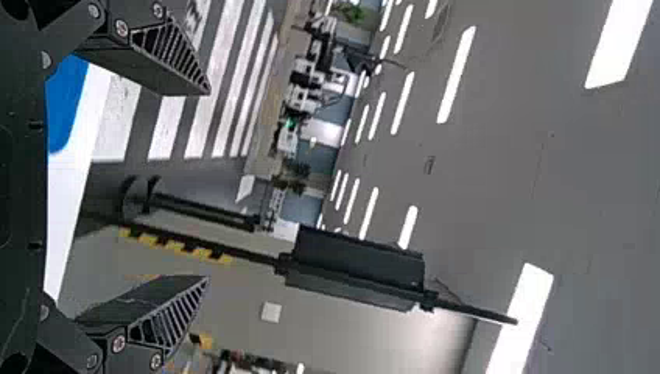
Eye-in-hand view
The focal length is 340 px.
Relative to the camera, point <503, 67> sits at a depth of 3.166 m.
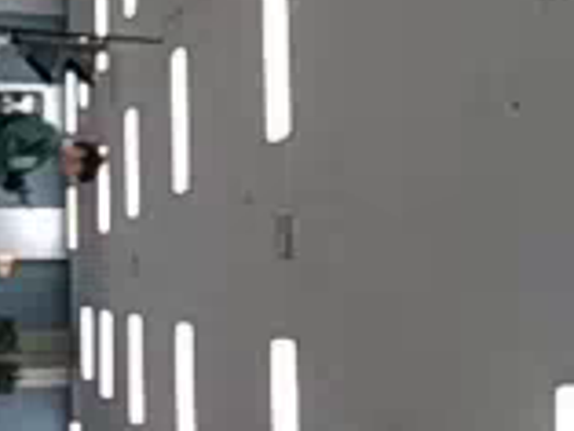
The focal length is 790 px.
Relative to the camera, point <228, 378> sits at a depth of 5.333 m.
